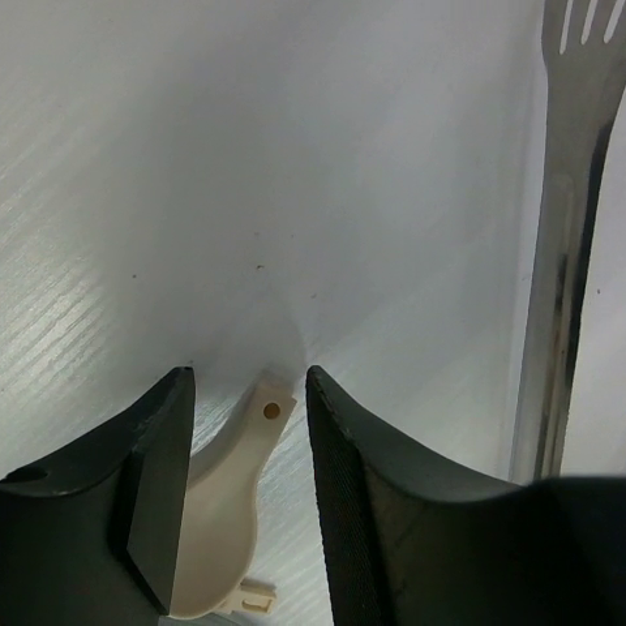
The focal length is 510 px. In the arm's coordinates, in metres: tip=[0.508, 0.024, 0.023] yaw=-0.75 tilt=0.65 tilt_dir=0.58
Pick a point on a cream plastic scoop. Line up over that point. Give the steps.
Cream plastic scoop: pixel (217, 541)
Where the gripper would land: (244, 375)
Gap right in the image ≈ -0.010 m
Gap up in the image ≈ -0.056 m
Image right, in the arm's axes = (cos(yaw), sin(yaw)) = (cos(-0.75), sin(-0.75)) = (0.732, -0.682)
Image up, in the arm's axes = (-sin(yaw), cos(yaw)) = (0.682, 0.732)
Move = gap right × image right + gap up × image up = -0.010 × (0.732, -0.682) + (-0.056) × (0.682, 0.732) = (-0.046, -0.034) m
Target = tip + move = (0.508, 0.024) + (-0.046, -0.034) = (0.462, -0.010) m
Length of the move = √((-0.046)² + (-0.034)²) = 0.057 m
Lined up already (within 0.02 m)? 0.057 ≥ 0.02, so no
